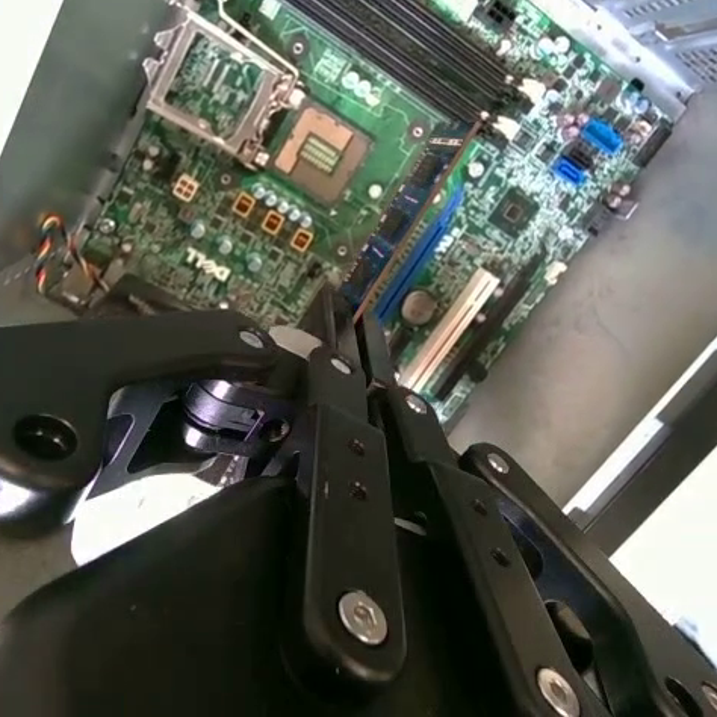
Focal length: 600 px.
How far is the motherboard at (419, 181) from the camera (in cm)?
32.5
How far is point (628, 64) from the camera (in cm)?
32.0
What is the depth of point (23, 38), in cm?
16.9
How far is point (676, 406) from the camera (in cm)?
21.7
